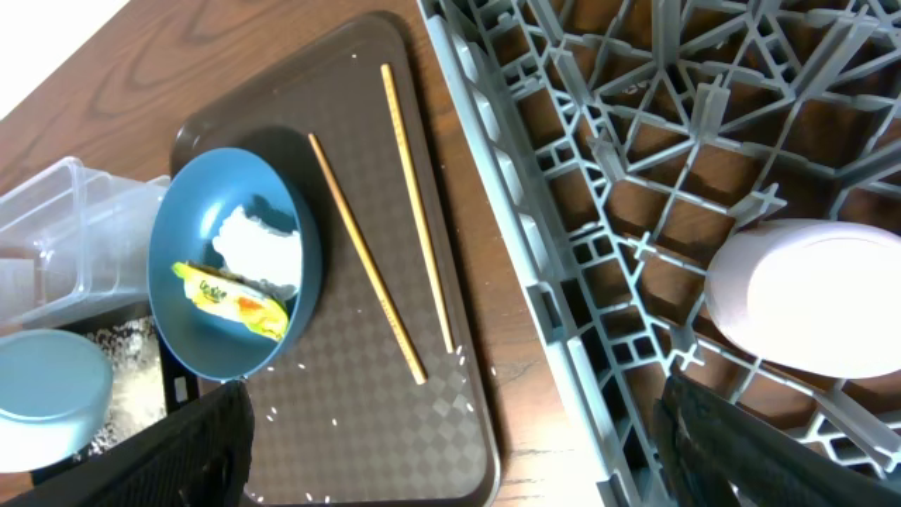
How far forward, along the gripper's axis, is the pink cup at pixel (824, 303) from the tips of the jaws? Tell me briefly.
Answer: 71 mm forward.
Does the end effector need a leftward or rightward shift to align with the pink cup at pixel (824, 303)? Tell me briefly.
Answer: Right, as far as I can tell.
